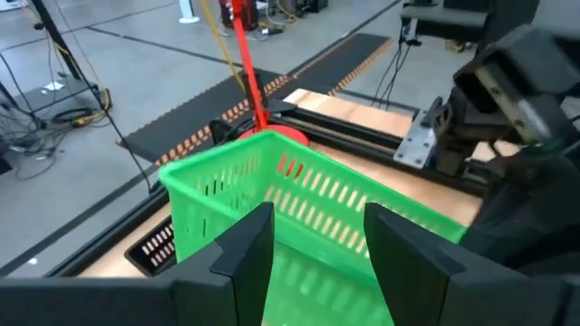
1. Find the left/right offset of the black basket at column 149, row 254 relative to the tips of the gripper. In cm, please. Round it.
left: 18 cm
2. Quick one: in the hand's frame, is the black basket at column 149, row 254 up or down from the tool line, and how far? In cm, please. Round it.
down: 16 cm
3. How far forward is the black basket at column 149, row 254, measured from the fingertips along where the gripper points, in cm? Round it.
20 cm
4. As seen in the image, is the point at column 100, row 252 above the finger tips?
no
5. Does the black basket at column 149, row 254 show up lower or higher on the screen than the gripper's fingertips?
lower
